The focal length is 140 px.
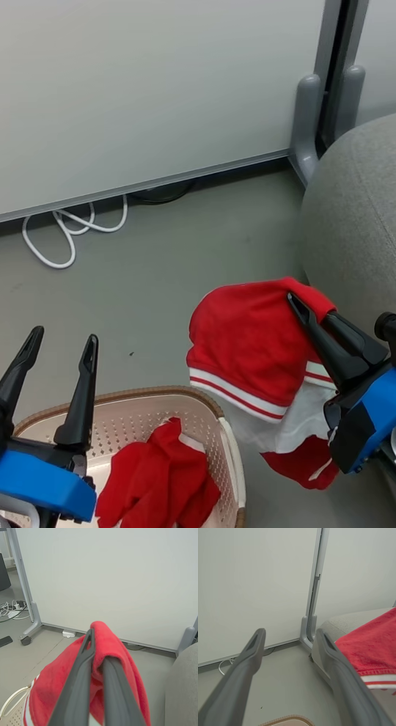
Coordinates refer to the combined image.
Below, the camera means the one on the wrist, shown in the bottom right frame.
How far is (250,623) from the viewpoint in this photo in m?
0.693

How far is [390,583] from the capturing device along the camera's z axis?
3.672 feet

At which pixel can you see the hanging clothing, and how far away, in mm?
(394, 646), 145 mm

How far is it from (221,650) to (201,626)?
0.160m

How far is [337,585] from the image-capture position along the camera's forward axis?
34.33 inches

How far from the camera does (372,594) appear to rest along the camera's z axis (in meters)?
1.084

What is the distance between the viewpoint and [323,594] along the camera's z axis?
2.807 ft

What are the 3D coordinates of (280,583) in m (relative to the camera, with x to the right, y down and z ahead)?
(-0.085, -0.220, 0.677)

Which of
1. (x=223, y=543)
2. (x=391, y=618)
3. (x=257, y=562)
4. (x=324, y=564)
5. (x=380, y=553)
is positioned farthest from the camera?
(x=380, y=553)

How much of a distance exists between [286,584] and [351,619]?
0.364m

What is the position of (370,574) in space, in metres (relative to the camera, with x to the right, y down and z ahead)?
(0.532, -0.384, 0.959)

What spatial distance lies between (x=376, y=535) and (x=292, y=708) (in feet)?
3.574

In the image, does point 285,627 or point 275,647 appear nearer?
point 285,627

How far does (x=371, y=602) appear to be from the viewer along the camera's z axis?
1.126 meters

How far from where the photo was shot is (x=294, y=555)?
647mm

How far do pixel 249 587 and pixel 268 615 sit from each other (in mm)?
176

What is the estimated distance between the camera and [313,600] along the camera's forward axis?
0.843 metres

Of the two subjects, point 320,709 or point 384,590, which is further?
point 384,590
